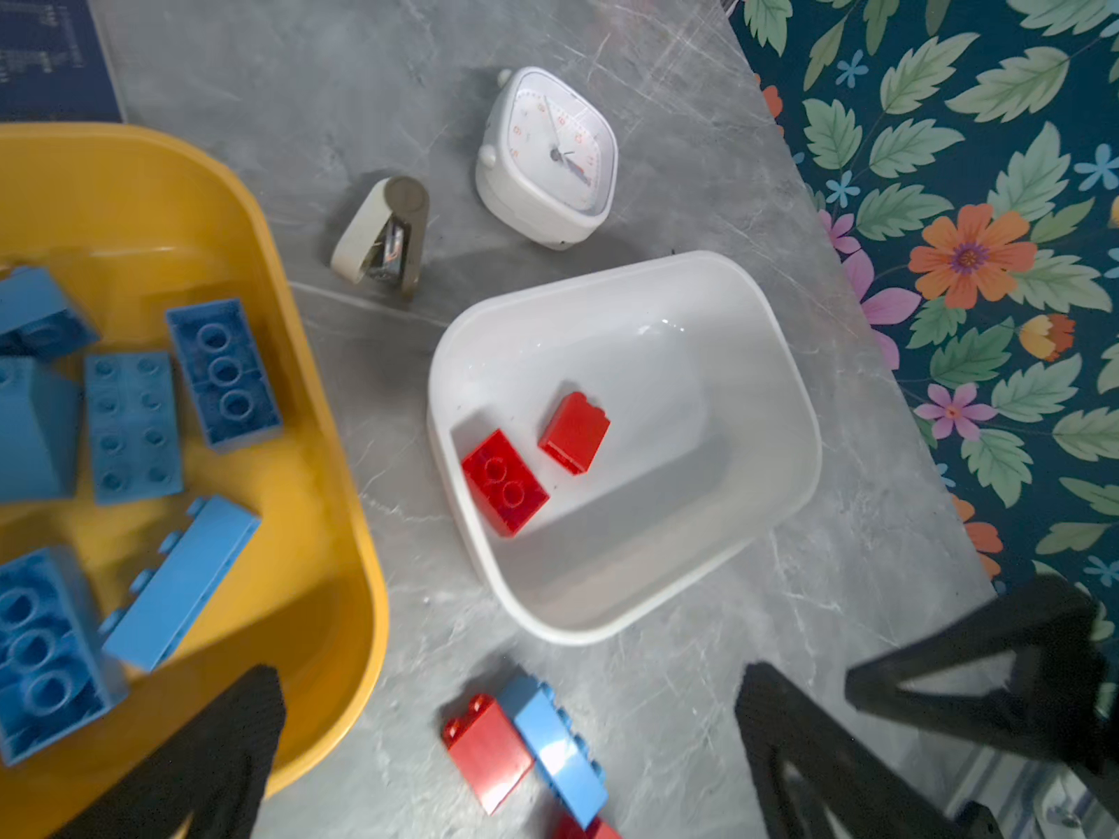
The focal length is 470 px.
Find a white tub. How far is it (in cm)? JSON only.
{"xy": [778, 348], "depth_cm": 31.3}
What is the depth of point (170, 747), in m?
0.070
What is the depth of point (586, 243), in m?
0.352
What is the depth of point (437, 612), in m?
0.253
